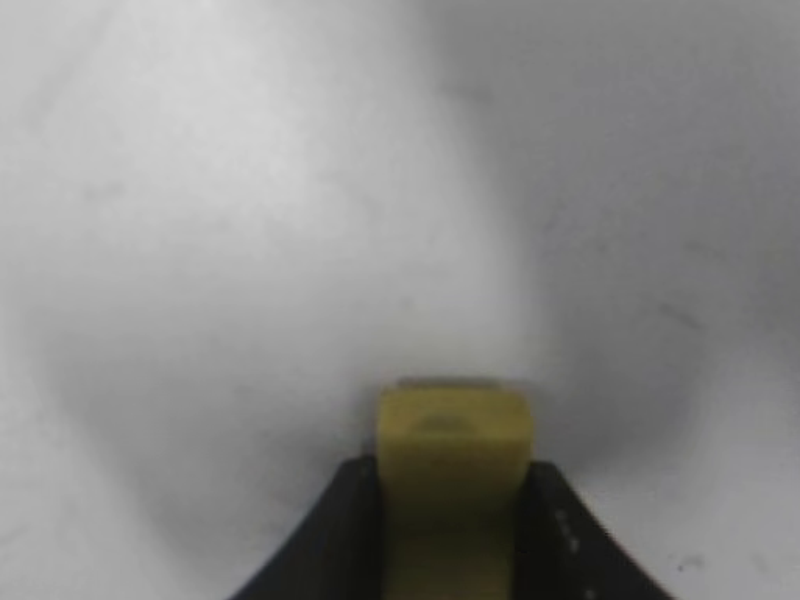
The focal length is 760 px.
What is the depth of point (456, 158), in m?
0.105
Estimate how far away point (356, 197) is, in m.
0.107
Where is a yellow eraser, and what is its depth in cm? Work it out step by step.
Position in the image: (445, 444)
Endpoints: (382, 497), (515, 497)
Size in the image = 515 − 382 = 133 px
Physical size ≈ 1.9 cm
Depth = focal length × physical size / size in the image = 760 × 1.9 / 133 = 10.9 cm
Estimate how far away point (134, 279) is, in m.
0.111
